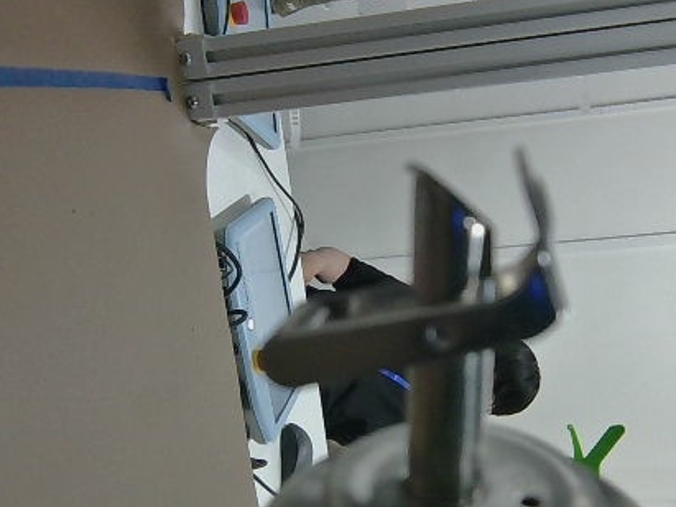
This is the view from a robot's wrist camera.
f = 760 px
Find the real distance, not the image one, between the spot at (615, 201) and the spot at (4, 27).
91.9 inches
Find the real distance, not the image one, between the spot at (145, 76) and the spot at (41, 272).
7.8 inches
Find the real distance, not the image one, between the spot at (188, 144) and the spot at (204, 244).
3.2 inches
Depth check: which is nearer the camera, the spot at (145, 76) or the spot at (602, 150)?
The spot at (145, 76)
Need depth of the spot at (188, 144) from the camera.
24.1 inches
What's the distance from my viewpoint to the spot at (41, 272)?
15.9 inches
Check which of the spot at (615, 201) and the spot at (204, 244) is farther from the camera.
The spot at (615, 201)
